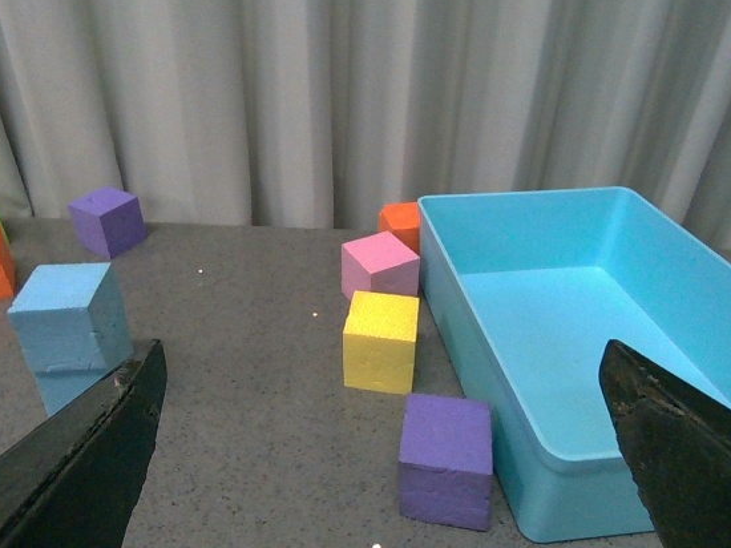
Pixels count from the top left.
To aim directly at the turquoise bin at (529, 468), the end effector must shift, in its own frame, down.
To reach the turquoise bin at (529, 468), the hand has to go right.
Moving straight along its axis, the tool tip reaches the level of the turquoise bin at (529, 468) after 128 mm.
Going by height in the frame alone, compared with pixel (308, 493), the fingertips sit higher.
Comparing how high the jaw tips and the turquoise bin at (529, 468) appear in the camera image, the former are higher.
